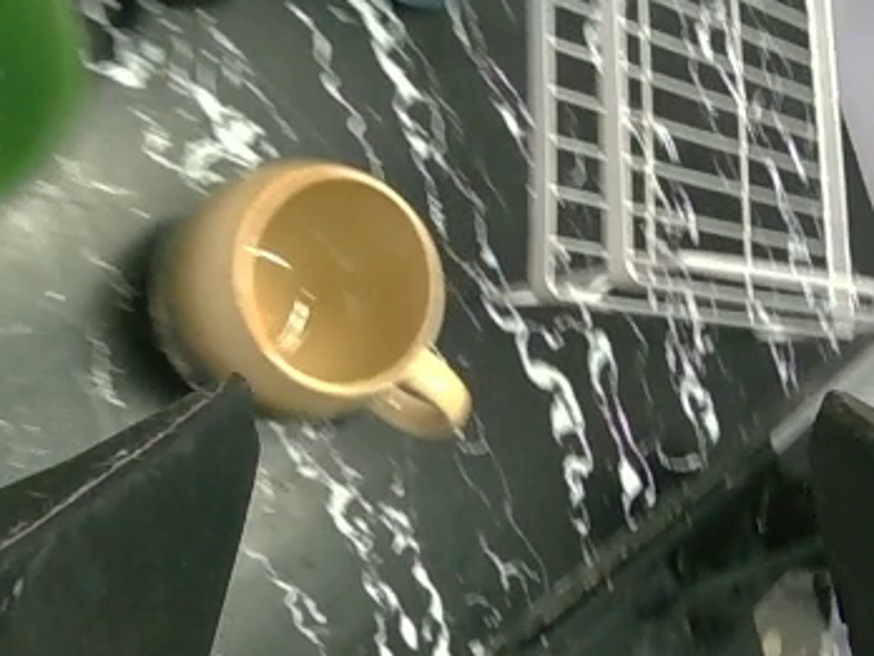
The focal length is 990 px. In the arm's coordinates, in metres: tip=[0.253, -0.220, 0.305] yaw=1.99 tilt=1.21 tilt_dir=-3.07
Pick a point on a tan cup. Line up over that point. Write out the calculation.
Tan cup: pixel (302, 285)
Going straight down, the gripper lands at: (1, 445)
Gap right in the image ≈ 0.104 m
Gap up in the image ≈ 0.071 m
Image right, in the arm's axes = (cos(yaw), sin(yaw)) = (cos(1.99), sin(1.99)) = (-0.407, 0.913)
Image up, in the arm's axes = (-sin(yaw), cos(yaw)) = (-0.913, -0.407)
Move = gap right × image right + gap up × image up = 0.104 × (-0.407, 0.913) + 0.071 × (-0.913, -0.407) = (-0.107, 0.066) m
Goal = tip + move = (0.253, -0.220) + (-0.107, 0.066) = (0.146, -0.154) m
Length of the move = √((-0.107)² + 0.066²) = 0.126 m
Lined up before the move (within 0.02 m)? 0.126 ≥ 0.02, so no
